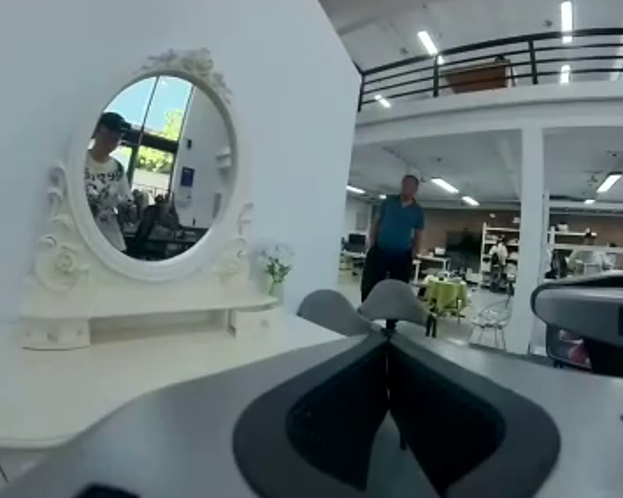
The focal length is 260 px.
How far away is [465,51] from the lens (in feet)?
8.18

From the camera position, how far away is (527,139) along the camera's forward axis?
198.6 centimetres

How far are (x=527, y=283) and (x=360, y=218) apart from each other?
322.2 centimetres

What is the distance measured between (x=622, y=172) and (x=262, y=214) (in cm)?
510.0

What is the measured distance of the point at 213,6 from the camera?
0.70 metres

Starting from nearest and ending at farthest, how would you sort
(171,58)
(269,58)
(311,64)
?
(171,58) → (269,58) → (311,64)

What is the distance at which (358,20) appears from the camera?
141.28 inches

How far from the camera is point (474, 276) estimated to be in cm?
520.9

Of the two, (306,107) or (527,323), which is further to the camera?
(527,323)

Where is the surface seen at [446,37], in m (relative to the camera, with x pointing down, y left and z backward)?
(-3.823, -2.232, -3.407)

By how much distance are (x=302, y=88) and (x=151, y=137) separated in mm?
667

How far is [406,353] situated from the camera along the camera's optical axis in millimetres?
95

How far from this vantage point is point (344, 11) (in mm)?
3615

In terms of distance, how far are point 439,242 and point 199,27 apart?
19.117 ft

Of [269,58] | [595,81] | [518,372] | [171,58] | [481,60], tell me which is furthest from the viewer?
[481,60]

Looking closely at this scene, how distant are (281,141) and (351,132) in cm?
53.7

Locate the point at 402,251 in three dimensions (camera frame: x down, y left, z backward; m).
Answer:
(0.033, -0.717, -2.034)

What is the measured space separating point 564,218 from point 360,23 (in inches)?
208.39

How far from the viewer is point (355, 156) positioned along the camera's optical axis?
170.02 inches

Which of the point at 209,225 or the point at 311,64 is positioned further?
the point at 311,64

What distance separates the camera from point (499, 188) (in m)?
4.09

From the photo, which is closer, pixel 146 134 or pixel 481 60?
pixel 146 134

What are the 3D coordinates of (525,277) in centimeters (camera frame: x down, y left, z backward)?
(37.4, -211.0, -212.3)
